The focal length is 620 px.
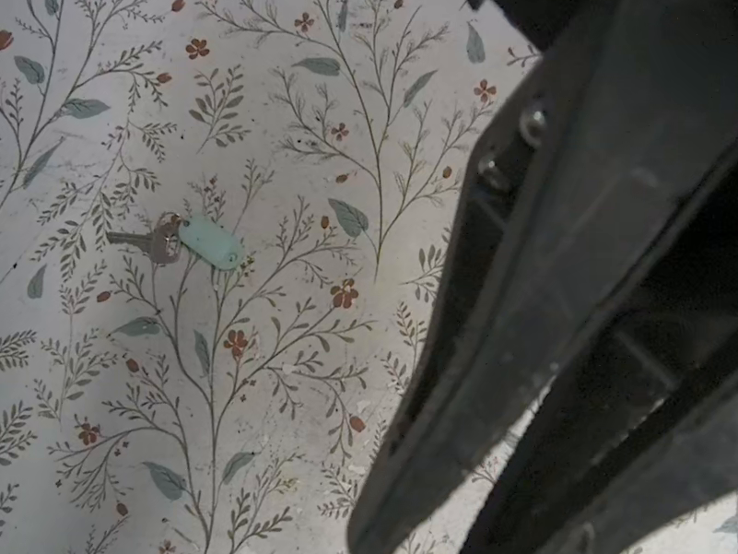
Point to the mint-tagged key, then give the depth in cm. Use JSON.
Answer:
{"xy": [195, 237], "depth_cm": 43.2}

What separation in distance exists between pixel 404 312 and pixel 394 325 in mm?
10

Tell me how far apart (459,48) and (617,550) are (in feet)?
1.379

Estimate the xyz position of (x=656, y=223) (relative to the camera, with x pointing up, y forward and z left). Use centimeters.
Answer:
(0.5, 6.9, -3.3)

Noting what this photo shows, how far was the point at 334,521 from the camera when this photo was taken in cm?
36.2

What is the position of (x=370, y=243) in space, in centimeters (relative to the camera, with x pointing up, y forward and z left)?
(1.8, 41.6, -0.3)

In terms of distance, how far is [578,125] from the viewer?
69 mm

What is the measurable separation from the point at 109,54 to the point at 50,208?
116mm

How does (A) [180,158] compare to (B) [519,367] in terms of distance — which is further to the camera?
(A) [180,158]

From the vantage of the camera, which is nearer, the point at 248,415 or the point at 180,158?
the point at 248,415

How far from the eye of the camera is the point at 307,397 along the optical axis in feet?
1.276

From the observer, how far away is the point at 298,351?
0.399 m

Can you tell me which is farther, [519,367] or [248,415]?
[248,415]

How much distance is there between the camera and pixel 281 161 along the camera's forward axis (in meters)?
0.444

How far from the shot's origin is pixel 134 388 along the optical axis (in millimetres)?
406

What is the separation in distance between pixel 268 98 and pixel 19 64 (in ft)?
0.625

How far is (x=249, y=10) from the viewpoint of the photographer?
48.9 centimetres

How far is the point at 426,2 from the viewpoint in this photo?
1.545ft
